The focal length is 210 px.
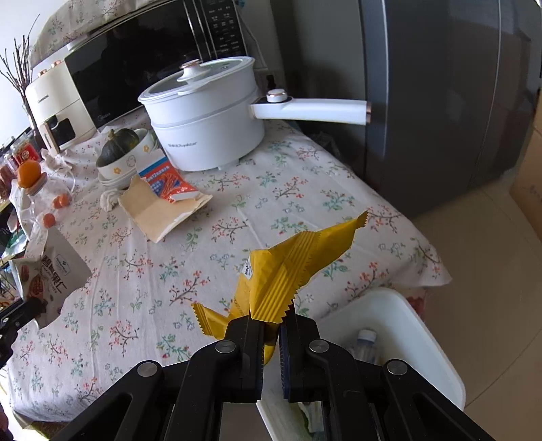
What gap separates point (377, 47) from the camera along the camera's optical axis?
0.309m

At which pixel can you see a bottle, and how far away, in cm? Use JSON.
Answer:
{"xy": [366, 343], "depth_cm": 36.0}

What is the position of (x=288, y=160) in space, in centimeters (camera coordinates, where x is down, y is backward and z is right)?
(-12.1, -43.8, 3.2)

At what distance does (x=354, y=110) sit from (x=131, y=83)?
53.2 centimetres

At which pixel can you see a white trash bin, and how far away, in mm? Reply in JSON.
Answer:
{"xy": [423, 343], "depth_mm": 245}

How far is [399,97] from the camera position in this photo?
1.187ft

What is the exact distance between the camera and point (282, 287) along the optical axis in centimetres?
10.4

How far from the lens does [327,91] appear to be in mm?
557

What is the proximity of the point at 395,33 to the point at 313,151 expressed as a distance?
0.277 meters

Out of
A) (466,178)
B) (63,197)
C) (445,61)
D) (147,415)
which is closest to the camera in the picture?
(147,415)

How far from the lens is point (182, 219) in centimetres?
35.3

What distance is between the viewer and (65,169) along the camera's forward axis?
0.541 metres

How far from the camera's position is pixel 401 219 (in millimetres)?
304

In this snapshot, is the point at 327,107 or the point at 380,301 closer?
the point at 380,301

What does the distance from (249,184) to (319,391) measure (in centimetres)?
37.3

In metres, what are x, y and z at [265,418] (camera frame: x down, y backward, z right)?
(0.215, -0.215, -0.006)

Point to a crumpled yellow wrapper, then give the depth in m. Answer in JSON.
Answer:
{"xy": [288, 267], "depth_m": 0.107}

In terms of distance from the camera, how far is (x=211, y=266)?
1.020ft

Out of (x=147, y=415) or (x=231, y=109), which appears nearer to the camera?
(x=147, y=415)

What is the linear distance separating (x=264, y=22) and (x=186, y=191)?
2.373ft
